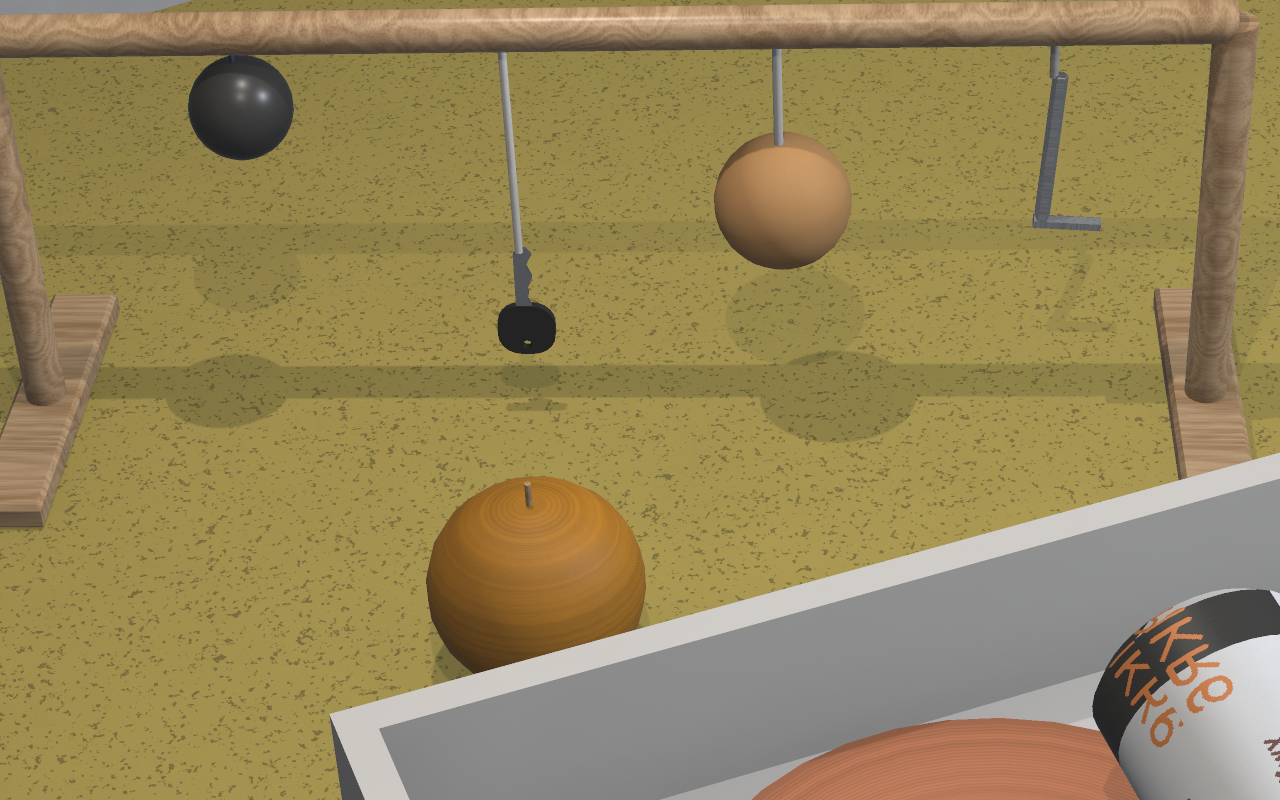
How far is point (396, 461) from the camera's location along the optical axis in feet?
4.14

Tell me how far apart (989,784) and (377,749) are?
0.23m

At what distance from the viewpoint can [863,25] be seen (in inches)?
45.29

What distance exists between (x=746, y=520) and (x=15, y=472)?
312 millimetres

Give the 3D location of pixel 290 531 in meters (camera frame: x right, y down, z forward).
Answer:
(-0.146, 0.055, 1.226)

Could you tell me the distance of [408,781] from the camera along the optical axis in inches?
40.72

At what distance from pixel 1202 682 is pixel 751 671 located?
0.17m

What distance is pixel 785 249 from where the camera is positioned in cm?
119.2

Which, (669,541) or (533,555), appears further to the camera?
(669,541)

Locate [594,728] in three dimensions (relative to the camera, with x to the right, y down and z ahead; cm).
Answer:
(-1.6, 11.8, 105.2)

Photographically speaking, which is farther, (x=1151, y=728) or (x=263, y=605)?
(x=263, y=605)

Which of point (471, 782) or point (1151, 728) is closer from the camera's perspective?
point (1151, 728)

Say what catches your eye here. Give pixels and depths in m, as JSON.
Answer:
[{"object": "key", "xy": [525, 315], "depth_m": 1.251}, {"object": "ball", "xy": [240, 107], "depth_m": 1.177}]

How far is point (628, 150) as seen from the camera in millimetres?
1457

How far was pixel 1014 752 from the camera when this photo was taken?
3.532 ft

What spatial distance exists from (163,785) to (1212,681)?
39.8 centimetres

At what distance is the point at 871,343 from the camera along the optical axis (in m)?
1.31

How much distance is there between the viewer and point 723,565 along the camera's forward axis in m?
1.20
